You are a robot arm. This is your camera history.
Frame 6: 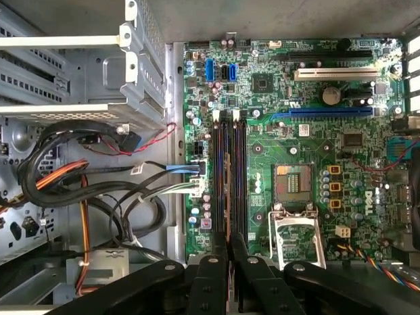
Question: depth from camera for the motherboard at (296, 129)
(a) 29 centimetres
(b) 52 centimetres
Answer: a

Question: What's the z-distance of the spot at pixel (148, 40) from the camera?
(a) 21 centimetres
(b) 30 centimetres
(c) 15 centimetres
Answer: a

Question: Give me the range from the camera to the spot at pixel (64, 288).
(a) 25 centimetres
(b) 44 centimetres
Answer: a

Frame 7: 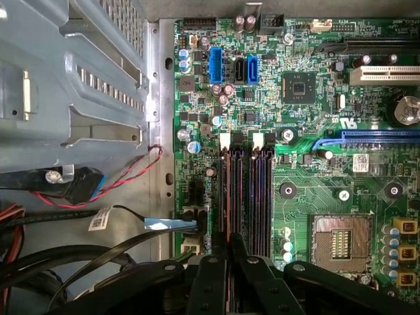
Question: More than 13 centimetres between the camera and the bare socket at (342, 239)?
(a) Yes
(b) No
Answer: a

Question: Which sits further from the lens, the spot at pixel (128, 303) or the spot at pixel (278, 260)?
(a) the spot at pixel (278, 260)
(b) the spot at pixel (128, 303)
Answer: a

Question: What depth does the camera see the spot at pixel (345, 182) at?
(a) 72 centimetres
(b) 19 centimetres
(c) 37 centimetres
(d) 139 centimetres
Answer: b

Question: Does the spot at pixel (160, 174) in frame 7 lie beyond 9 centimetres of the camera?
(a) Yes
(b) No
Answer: a

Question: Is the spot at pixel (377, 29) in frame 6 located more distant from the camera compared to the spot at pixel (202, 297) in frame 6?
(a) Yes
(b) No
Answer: a

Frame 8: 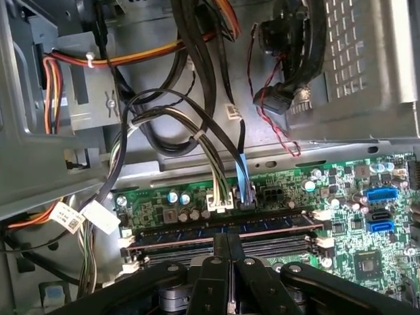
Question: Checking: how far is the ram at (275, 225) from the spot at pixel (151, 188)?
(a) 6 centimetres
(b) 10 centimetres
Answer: b

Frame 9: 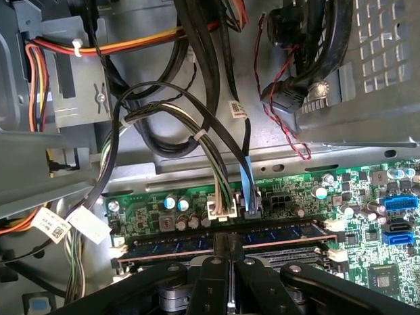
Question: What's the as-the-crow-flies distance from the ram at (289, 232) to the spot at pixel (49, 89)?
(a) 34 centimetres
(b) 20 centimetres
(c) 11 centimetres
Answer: b

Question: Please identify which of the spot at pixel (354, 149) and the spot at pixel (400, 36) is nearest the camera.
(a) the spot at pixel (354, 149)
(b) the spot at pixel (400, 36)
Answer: b

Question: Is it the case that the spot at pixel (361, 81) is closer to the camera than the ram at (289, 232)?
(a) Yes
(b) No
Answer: a

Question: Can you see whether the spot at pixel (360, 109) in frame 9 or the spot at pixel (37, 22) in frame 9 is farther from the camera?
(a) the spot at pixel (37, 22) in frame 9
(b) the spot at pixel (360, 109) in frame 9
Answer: a

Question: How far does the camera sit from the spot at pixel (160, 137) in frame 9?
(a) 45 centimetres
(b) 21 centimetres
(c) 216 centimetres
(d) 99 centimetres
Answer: b

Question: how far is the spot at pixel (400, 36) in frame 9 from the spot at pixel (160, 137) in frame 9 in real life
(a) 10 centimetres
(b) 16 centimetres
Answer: b

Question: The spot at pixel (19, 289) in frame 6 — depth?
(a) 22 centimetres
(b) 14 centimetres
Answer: a

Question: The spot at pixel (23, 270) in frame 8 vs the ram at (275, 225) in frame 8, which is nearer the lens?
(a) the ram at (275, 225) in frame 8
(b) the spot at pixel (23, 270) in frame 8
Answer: a

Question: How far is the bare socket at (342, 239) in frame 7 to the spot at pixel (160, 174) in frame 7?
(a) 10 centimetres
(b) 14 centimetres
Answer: b

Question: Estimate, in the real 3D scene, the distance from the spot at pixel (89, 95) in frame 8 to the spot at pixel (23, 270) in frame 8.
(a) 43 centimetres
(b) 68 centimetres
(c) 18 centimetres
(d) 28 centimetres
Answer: c

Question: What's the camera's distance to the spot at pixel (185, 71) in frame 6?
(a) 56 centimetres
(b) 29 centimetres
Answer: b

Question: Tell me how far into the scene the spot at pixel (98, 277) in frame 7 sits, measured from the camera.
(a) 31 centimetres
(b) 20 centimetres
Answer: b

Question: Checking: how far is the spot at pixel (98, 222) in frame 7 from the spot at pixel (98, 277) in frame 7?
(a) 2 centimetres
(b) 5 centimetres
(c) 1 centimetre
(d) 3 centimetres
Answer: b

